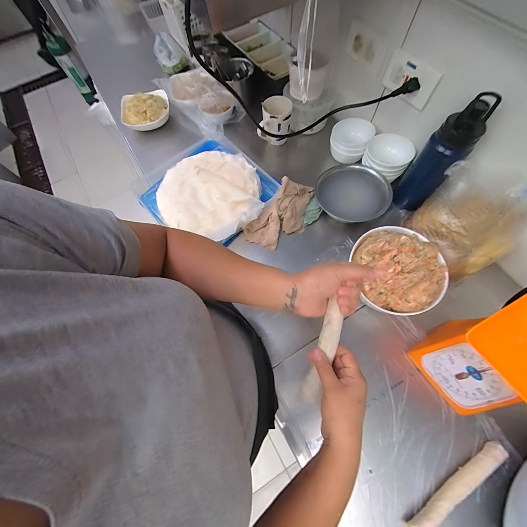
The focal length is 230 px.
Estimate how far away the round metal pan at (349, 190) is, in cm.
56.3
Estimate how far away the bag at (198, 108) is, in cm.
74.8
